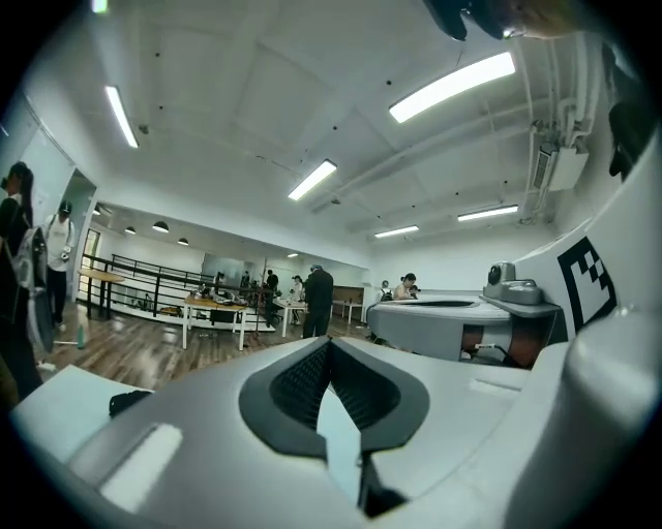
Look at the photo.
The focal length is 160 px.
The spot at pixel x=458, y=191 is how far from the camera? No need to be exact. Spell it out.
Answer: Two hundred fifty-nine centimetres.
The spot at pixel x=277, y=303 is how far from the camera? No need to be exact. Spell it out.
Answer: Three hundred sixty-five centimetres.
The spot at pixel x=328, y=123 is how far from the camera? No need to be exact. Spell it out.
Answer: One hundred eighty-nine centimetres.
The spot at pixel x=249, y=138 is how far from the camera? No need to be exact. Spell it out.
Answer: Two hundred sixteen centimetres.
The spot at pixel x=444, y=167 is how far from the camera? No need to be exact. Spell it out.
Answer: Two hundred nineteen centimetres.
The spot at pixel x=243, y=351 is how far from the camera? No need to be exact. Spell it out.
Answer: Two hundred eight centimetres.
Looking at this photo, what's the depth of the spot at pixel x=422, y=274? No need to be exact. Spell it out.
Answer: Four hundred thirty-four centimetres.
